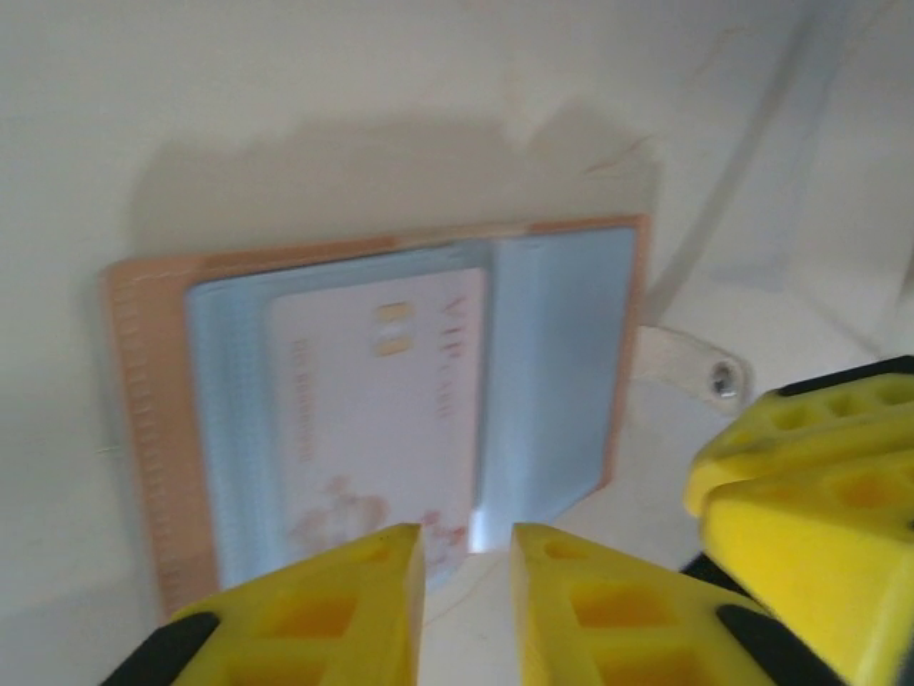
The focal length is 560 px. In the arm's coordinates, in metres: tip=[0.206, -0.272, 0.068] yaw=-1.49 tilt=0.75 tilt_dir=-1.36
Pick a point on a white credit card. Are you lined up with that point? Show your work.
White credit card: pixel (376, 363)
Going straight down, the gripper lands at: (340, 457)
Gap right in the picture ≈ 0.011 m
Gap up in the picture ≈ 0.019 m
Picture right, in the arm's axes = (cos(yaw), sin(yaw)) = (cos(-1.49), sin(-1.49)) = (0.081, -0.997)
Picture up, in the arm's axes = (-sin(yaw), cos(yaw)) = (0.997, 0.081)
Move = gap right × picture right + gap up × picture up = 0.011 × (0.081, -0.997) + 0.019 × (0.997, 0.081) = (0.020, -0.009) m
Target = tip + move = (0.206, -0.272) + (0.020, -0.009) = (0.226, -0.281) m
Distance to move = √(0.020² + (-0.009)²) = 0.022 m
Lined up (within 0.02 m)? 0.022 ≥ 0.02, so no
